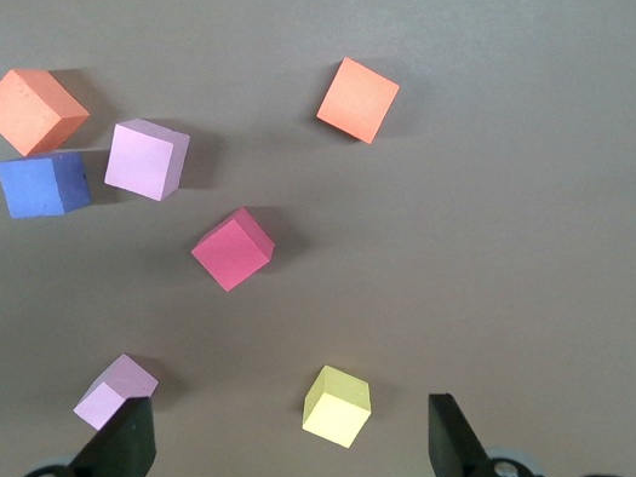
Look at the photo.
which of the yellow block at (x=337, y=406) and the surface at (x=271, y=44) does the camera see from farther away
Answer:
I'd go with the yellow block at (x=337, y=406).
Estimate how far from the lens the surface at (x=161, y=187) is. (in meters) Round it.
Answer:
Estimated at 0.48 m.
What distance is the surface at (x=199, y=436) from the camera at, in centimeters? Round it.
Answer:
I'd estimate 65 cm.
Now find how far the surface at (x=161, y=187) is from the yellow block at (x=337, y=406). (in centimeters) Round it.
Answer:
~32 cm
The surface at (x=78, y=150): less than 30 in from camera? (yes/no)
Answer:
yes
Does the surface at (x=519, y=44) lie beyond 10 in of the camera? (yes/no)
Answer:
yes
